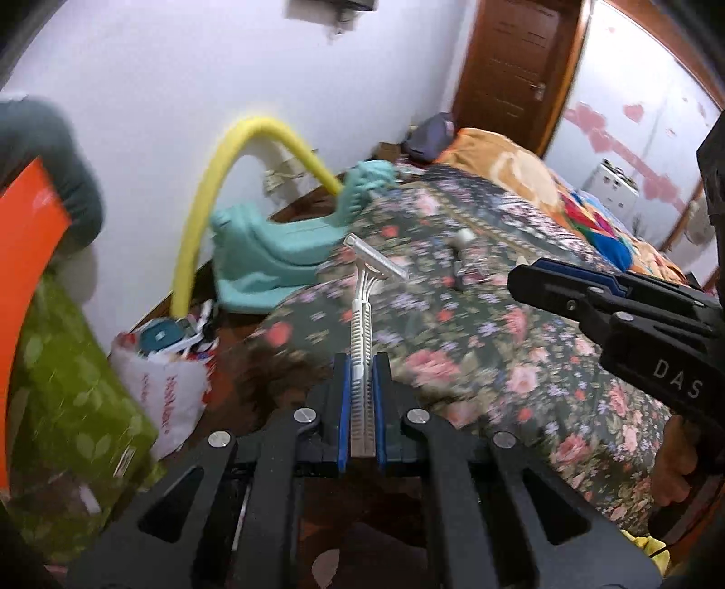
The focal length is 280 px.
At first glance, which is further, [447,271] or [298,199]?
[298,199]

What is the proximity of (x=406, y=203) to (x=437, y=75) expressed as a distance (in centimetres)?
221.2

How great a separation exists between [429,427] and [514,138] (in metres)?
2.948

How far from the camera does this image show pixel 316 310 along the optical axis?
1.036ft

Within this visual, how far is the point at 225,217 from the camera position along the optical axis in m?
0.635

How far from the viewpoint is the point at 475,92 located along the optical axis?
203.3 centimetres

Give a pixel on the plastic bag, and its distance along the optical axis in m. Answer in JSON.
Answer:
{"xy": [163, 390], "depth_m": 0.484}

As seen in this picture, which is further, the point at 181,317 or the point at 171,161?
the point at 181,317

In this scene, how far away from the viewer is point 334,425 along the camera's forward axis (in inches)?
2.92

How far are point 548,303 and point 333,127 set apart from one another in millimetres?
1285

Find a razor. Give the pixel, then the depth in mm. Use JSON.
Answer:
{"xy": [363, 313], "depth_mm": 134}

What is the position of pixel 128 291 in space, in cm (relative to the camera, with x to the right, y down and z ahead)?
(-67.2, -0.2, 58.7)

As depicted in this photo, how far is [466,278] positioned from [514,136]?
260.9 cm

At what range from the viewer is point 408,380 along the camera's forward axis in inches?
10.35

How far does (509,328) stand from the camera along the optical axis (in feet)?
1.076

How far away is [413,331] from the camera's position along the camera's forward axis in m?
0.325

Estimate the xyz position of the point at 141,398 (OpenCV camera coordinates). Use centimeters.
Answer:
(-50.2, 24.1, 44.5)

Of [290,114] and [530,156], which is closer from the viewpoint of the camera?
[530,156]

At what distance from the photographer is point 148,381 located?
0.455 m
